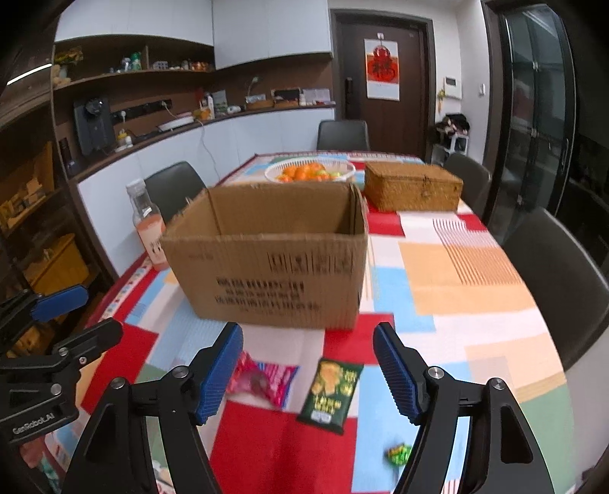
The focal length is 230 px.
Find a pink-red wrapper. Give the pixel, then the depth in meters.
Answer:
(263,382), 0.227 meters

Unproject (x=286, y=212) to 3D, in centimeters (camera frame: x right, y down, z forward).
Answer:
(-3.3, -7.5, 35.3)

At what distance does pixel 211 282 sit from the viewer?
262mm

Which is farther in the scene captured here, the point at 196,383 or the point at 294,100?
the point at 294,100

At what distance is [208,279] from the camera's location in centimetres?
25.8

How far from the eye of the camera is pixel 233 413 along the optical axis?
216 millimetres

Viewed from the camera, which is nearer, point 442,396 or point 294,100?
point 442,396

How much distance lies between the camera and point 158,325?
1.035 feet

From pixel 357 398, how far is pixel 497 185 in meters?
2.009

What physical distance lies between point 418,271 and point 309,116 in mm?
1796

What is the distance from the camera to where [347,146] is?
153.9cm

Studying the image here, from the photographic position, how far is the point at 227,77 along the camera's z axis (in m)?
1.688

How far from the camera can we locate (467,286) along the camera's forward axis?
339mm

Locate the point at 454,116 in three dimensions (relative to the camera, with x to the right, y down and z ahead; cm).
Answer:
(135.9, -135.4, 154.5)

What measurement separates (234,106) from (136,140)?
3.391 feet

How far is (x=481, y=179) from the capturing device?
57.7 centimetres

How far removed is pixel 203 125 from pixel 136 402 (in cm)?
177.4

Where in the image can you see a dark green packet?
[330, 395]
